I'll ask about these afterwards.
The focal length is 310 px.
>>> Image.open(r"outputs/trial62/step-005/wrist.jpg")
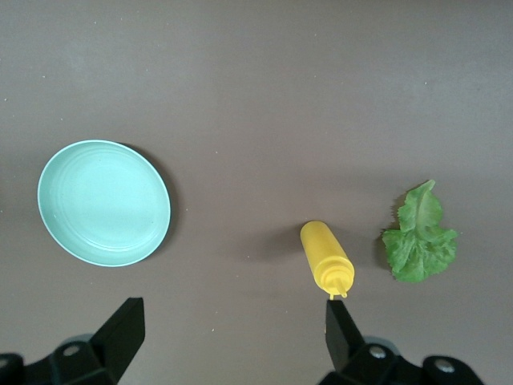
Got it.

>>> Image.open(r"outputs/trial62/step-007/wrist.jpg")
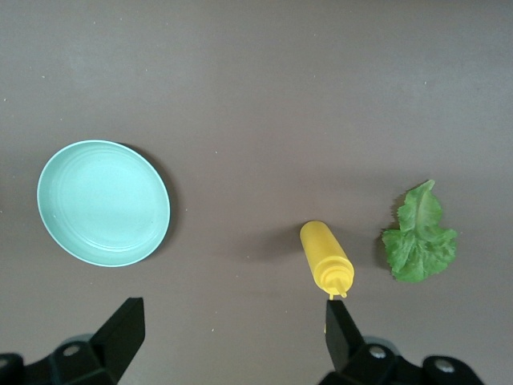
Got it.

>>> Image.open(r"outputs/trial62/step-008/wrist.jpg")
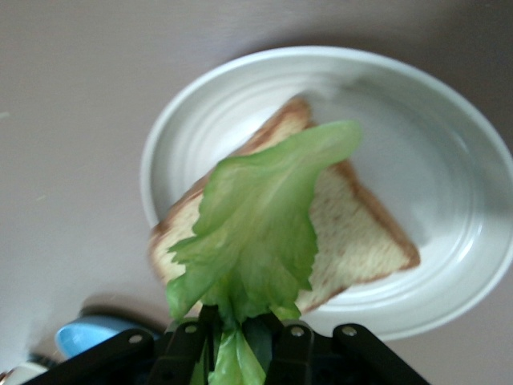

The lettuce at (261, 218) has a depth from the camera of 12.3 centimetres.
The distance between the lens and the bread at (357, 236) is 16.4 centimetres.
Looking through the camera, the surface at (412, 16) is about 12.4 centimetres away.
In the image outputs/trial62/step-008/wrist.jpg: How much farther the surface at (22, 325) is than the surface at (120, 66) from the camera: 30.6 centimetres.
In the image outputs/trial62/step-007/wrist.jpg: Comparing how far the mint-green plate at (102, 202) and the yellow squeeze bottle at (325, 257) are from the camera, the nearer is the yellow squeeze bottle.
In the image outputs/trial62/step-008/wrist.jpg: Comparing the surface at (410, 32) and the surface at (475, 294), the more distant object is the surface at (475, 294).
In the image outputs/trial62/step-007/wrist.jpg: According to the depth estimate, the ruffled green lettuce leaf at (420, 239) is 48.6 centimetres from the camera.
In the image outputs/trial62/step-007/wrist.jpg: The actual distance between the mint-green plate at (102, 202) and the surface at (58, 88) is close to 17.6 centimetres.
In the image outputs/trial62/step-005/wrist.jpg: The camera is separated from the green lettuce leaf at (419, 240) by 48.7 centimetres.
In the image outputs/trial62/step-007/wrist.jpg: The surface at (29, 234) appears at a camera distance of 50.1 centimetres.
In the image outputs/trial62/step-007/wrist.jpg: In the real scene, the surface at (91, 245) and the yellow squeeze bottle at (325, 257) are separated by 37.2 centimetres, point to point.
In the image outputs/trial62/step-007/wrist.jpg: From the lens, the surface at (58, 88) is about 44.2 centimetres away.
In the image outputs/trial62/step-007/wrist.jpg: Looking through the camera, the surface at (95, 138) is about 46.1 centimetres away.
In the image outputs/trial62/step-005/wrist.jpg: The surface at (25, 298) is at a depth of 53.1 centimetres.
